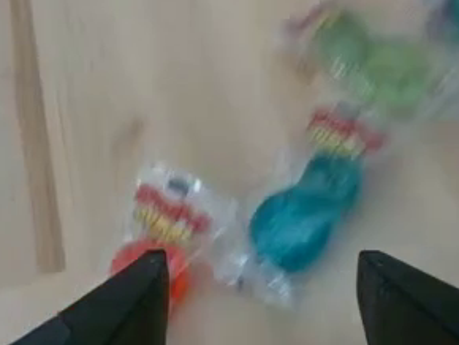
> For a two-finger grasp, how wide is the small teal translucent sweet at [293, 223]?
0.020 metres.
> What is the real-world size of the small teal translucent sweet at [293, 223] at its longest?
0.040 metres.
